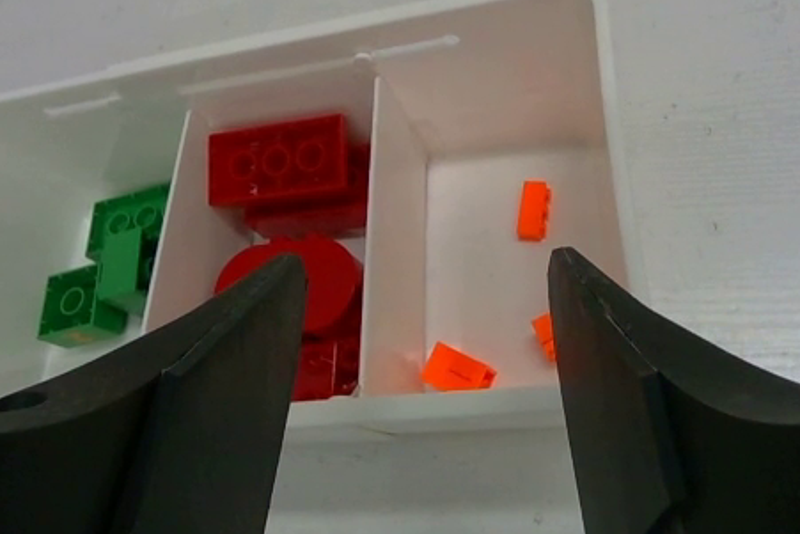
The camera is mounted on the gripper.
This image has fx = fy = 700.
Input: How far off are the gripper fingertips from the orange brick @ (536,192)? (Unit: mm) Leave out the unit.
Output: 151
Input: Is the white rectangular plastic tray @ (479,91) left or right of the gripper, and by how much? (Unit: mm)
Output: 18 to the right
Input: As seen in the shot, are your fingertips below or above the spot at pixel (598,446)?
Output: above
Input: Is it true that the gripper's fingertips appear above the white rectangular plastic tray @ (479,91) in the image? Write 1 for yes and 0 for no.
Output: 0
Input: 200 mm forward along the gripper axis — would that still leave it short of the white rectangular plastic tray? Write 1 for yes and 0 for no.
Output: 0
